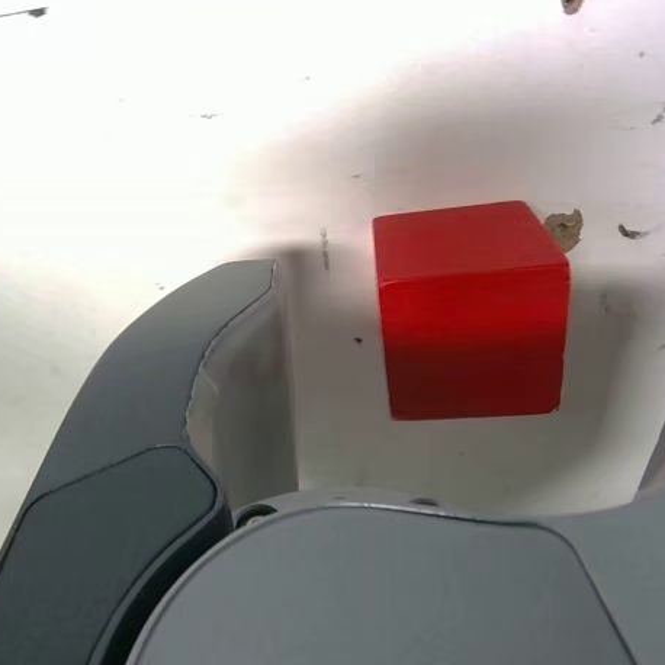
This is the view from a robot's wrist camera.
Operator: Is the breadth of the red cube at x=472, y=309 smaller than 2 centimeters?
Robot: No
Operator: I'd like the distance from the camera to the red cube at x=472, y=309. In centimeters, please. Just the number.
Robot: 12.3
